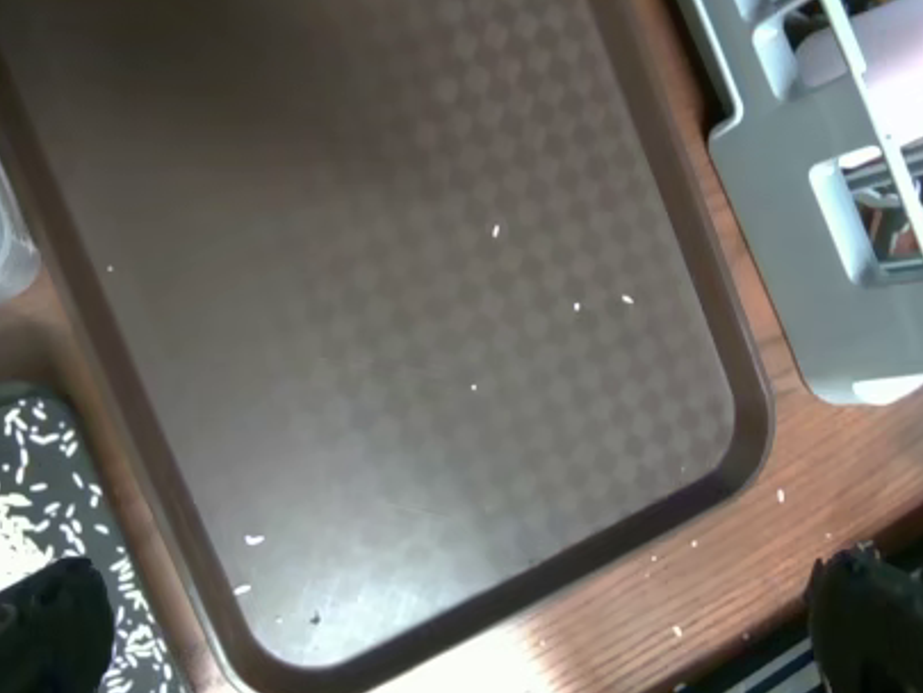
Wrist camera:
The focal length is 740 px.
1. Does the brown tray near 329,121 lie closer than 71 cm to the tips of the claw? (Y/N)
Y
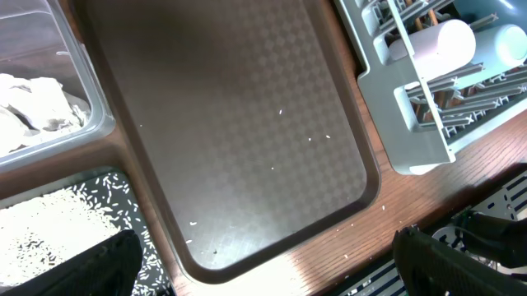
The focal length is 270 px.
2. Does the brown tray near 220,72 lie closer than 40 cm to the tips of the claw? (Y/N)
Y
